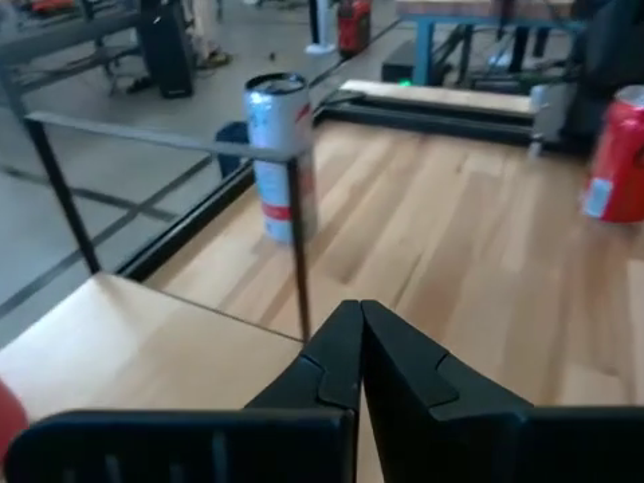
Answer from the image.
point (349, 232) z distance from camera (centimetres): 46
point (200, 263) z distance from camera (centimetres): 43
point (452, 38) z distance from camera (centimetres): 233
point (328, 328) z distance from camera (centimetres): 9
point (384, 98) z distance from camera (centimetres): 71
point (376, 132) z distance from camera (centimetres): 65
